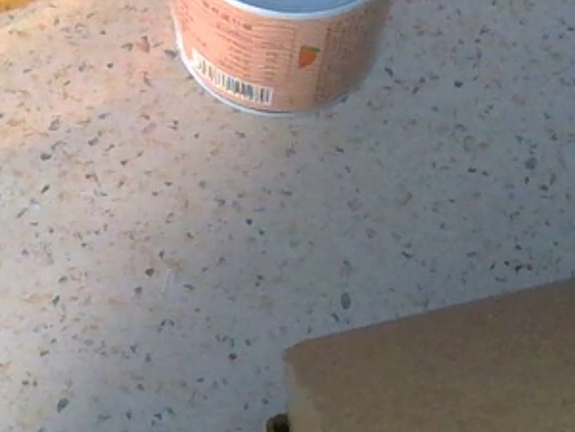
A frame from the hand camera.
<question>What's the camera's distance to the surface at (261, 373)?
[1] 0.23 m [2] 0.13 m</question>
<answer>1</answer>
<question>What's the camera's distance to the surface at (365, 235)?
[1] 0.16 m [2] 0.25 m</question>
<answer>2</answer>
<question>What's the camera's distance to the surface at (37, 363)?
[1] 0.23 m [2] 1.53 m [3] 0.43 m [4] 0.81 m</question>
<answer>1</answer>
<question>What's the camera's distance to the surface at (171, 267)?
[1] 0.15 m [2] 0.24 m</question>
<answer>2</answer>
